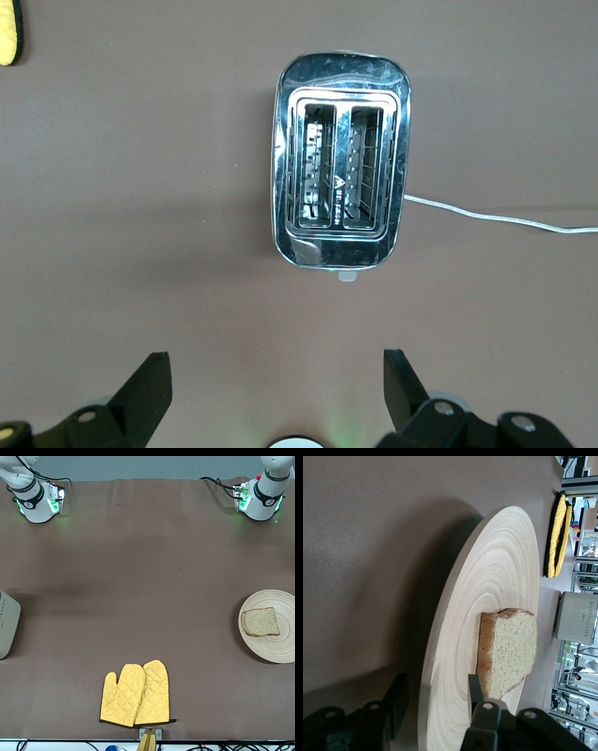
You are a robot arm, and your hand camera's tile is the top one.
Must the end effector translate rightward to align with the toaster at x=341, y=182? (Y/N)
Y

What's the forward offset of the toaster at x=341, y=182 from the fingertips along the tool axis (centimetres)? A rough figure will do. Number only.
26

